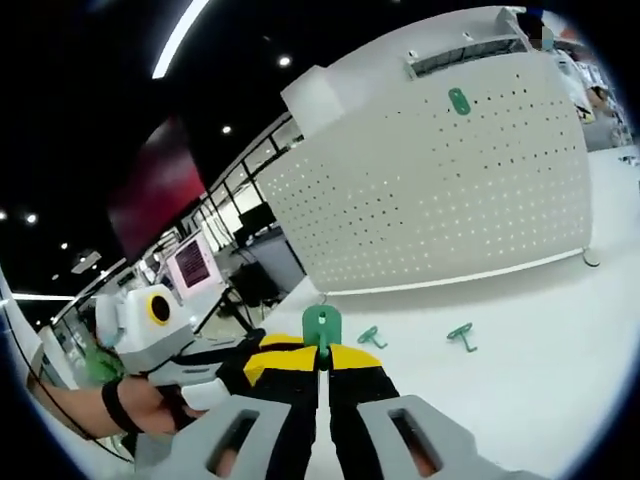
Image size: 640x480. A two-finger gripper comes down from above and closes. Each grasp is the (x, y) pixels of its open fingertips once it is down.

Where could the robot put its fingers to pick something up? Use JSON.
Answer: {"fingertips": [[440, 339], [478, 332]]}

